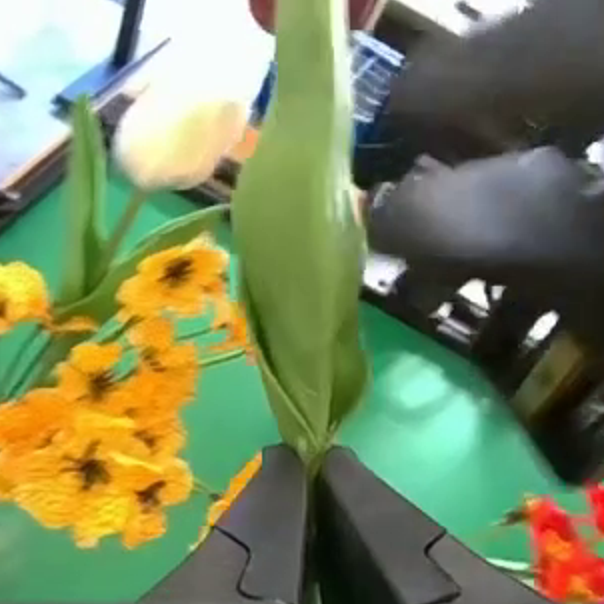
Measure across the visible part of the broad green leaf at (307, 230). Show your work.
Real span: about 2.2 cm
Opposite edges: (232, 237), (362, 226)
Apparent span = sqrt((362 - 232)^2 + (237 - 226)^2) = 130 px
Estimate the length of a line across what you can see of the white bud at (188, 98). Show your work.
Real span: about 3.0 cm
Opposite edges: (154, 76), (243, 134)
Apparent span = sqrt((243 - 154)^2 + (134 - 76)^2) = 106 px
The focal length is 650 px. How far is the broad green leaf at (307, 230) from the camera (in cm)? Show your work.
Distance from the camera = focal length * real span / apparent span = 650 * 2.2 / 130 = 11.0 cm
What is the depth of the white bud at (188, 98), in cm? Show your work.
Distance from the camera = focal length * real span / apparent span = 650 * 3.0 / 106 = 18.4 cm
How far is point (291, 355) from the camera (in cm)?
10.9
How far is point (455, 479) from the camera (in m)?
0.58
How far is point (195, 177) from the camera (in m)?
0.20
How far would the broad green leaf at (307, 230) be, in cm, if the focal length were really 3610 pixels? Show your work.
Distance from the camera = focal length * real span / apparent span = 3610 * 2.2 / 130 = 61.1 cm
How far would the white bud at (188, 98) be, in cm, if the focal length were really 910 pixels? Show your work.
Distance from the camera = focal length * real span / apparent span = 910 * 3.0 / 106 = 25.8 cm
